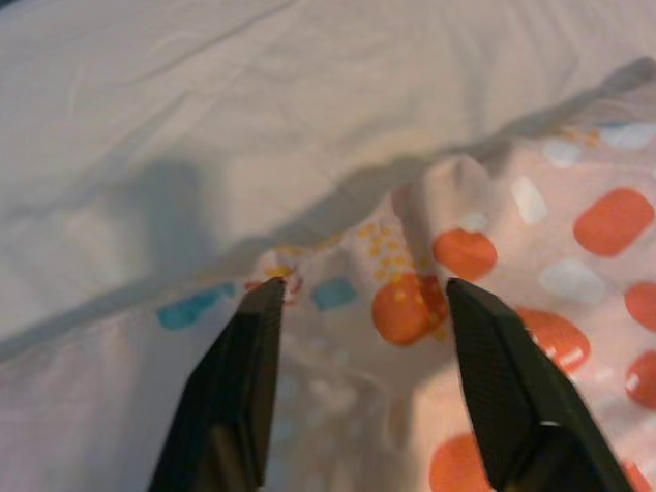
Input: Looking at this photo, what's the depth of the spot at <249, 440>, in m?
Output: 0.075m
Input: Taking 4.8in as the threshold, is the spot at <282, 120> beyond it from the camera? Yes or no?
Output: yes
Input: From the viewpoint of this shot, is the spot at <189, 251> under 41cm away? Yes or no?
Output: yes
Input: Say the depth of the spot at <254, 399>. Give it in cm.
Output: 7.4cm
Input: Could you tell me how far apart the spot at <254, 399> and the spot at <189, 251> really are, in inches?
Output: 7.3in
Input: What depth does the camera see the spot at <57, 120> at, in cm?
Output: 26.5cm
